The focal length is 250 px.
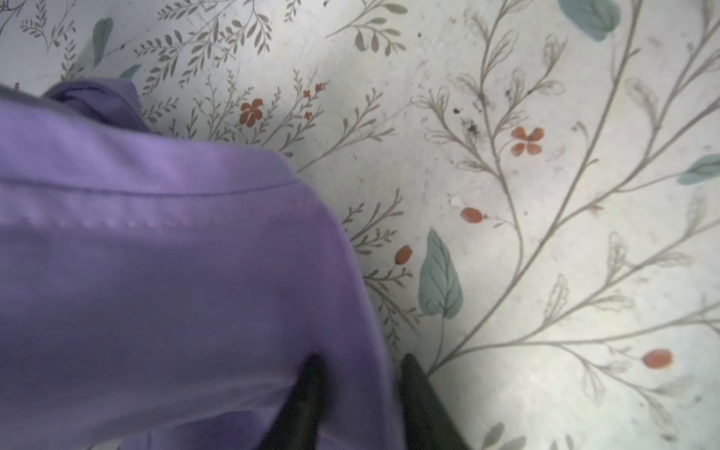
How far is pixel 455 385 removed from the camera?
0.10 meters

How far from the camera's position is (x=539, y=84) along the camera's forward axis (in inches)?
3.83

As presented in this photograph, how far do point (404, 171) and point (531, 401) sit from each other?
0.09 meters

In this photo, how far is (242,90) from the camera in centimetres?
13.3

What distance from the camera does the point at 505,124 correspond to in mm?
99

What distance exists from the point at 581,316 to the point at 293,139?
0.441ft

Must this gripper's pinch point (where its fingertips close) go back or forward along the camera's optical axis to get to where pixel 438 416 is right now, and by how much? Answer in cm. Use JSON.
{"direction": "back", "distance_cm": 2.9}

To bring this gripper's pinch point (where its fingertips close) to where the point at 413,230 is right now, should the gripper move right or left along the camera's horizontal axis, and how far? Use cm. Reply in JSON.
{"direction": "right", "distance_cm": 2.3}

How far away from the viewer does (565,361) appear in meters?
0.09

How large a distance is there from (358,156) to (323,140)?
0.02m

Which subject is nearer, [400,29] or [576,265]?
[576,265]

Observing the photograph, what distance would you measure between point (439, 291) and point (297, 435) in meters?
0.07

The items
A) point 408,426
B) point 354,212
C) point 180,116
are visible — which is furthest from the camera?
point 180,116

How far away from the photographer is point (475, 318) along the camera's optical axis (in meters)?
0.10

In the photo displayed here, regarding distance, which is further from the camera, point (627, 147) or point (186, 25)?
point (186, 25)

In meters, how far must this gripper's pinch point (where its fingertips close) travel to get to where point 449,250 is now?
0.06

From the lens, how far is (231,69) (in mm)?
136

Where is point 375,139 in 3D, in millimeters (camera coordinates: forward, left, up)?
(112, -7, 35)

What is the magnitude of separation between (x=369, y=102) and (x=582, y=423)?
0.14 metres

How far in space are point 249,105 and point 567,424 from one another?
184 mm

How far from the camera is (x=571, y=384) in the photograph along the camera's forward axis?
0.09 meters

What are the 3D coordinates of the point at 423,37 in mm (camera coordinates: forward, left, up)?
(110, -28, 77)

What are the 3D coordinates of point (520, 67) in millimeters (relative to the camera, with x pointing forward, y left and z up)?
(99, -63, 58)

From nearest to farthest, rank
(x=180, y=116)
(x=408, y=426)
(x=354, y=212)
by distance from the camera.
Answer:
(x=408, y=426) → (x=354, y=212) → (x=180, y=116)

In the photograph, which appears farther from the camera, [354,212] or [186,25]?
[186,25]

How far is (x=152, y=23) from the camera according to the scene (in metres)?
0.15

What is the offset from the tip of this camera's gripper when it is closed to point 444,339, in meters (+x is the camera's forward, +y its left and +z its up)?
(0.005, -0.034, 0.009)
